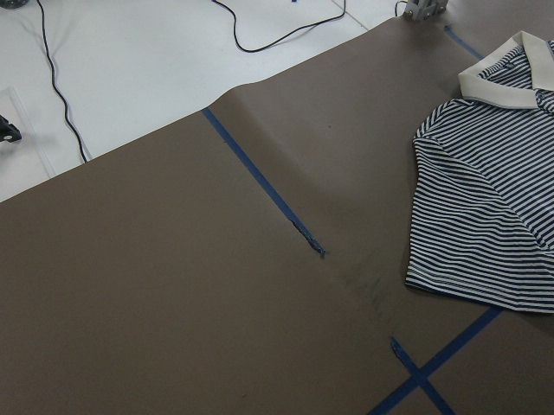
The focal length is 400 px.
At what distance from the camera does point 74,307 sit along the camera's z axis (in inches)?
15.73

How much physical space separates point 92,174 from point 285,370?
1.028ft

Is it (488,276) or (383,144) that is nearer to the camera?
(488,276)

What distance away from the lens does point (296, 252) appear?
0.44 metres

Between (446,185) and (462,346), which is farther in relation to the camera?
(446,185)

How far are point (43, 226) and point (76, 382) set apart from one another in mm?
175

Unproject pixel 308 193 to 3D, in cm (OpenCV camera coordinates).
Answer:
(3.7, -2.0, 47.4)

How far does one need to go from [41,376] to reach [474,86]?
0.60m

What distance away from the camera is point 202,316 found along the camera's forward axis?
39.9 cm

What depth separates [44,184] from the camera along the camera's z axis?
46.7 centimetres

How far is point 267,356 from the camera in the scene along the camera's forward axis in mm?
383

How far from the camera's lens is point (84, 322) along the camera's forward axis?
1.287ft

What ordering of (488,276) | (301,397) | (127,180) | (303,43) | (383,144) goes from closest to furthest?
(301,397) < (488,276) < (127,180) < (383,144) < (303,43)

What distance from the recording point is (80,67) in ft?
2.32

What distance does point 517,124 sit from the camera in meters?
0.54

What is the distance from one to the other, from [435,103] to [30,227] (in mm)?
528

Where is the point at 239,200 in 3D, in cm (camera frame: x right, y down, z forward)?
(-4.4, -1.1, 46.6)

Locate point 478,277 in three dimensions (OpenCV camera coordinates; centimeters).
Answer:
(21.3, 7.3, 42.7)

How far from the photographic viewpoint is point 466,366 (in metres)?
0.38

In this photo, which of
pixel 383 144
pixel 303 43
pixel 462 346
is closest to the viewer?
pixel 462 346

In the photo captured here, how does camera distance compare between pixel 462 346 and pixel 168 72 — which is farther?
pixel 168 72

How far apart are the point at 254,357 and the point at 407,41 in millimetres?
510

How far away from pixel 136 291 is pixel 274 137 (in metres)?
0.25
